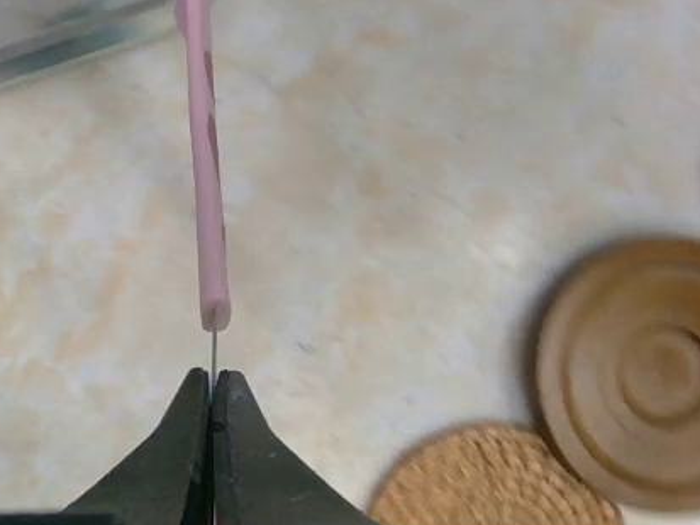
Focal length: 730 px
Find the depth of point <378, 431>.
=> approx. 30.4 cm
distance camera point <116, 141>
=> approx. 29.0 cm
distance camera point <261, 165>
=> approx. 30.0 cm
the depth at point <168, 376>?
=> approx. 28.9 cm
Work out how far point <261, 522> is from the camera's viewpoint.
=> approx. 7.5 cm
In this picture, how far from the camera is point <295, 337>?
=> approx. 29.9 cm
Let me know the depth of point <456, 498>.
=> approx. 30.3 cm
